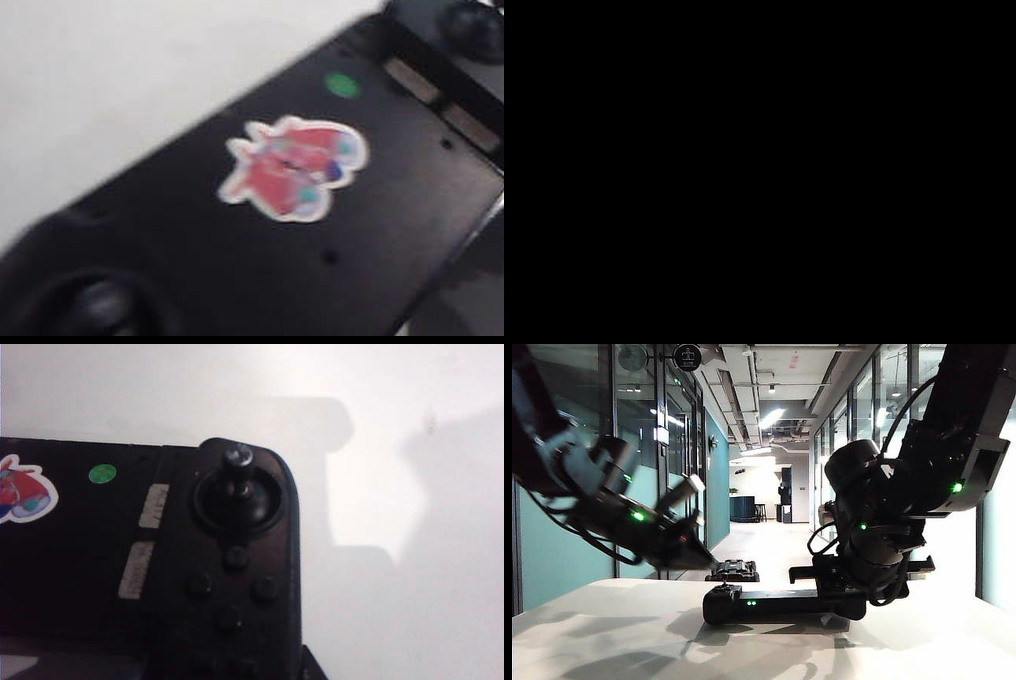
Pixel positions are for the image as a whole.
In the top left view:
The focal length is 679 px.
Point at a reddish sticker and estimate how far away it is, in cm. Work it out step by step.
Location: (294, 167)
Endpoints: (235, 160), (353, 179)
Apparent size = √((353 - 235)² + (179 - 160)²) = 120 px
Actual size ≈ 3.7 cm
Distance from the camera = focal length · actual size / apparent size = 679 · 3.7 / 120 = 20.9 cm
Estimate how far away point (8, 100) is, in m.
0.209
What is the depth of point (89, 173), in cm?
20.7
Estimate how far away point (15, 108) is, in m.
0.208
